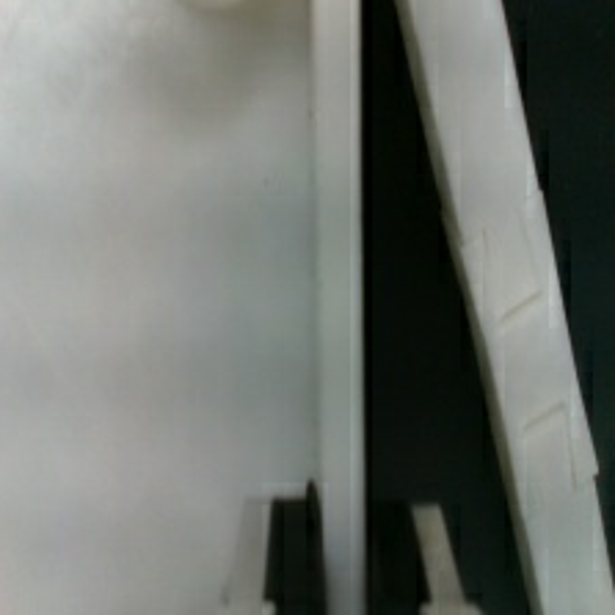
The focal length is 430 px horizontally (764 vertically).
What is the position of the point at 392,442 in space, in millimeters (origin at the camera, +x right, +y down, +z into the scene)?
(30, 27, 154)

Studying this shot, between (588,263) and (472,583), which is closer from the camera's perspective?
(588,263)

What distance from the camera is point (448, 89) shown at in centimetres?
11.2

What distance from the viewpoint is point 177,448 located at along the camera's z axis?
5.30 inches

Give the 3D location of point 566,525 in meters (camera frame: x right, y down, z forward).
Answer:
(0.078, 0.037, 0.132)

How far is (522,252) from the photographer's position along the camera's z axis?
11.9cm

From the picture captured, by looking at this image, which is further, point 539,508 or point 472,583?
point 472,583

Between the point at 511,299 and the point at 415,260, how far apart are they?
0.032 m

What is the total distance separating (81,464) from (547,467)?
0.460ft

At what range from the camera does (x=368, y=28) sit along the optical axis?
5.19 inches

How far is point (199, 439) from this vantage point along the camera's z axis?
5.30 inches

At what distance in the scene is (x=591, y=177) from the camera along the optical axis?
134mm

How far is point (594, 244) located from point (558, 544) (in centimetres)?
5.4

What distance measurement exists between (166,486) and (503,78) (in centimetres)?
11.6

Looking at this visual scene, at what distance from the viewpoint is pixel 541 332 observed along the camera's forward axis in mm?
122

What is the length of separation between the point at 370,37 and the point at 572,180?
6.7 cm

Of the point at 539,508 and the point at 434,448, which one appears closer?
the point at 539,508

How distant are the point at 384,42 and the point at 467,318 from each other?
0.057 meters

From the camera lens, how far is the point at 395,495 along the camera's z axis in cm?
15.7

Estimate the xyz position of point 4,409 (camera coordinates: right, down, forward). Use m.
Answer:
(-0.092, 0.017, 0.133)

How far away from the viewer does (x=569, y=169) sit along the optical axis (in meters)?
0.135
